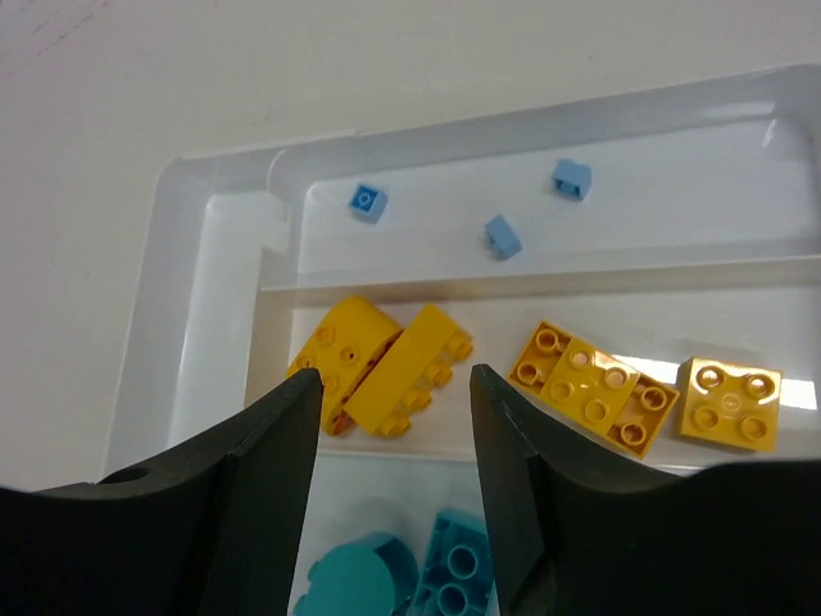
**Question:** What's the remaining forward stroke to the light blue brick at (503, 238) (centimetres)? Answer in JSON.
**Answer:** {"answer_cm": 10.2}

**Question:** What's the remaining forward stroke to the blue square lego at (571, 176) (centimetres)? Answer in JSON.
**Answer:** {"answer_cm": 12.2}

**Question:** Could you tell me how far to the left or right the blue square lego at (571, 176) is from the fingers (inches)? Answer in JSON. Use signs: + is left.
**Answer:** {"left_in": -3.2}

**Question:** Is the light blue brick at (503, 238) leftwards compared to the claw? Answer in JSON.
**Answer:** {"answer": false}

